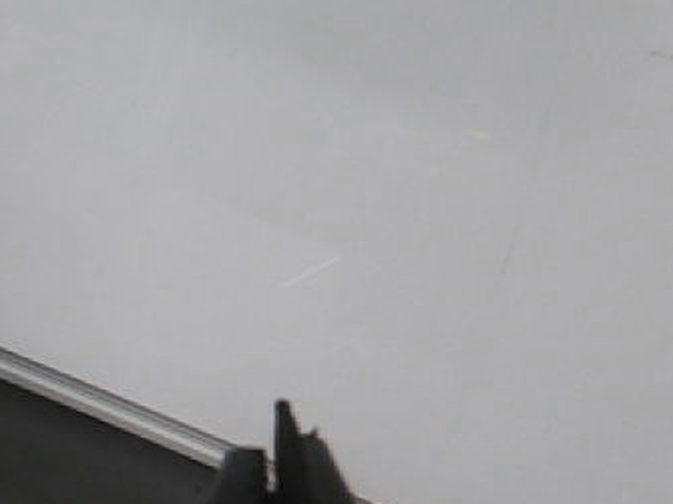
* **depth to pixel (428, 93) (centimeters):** 38.5
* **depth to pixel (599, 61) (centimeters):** 36.6
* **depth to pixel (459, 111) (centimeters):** 38.6
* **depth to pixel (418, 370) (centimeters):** 44.4
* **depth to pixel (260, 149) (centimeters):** 41.3
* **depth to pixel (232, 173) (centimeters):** 42.1
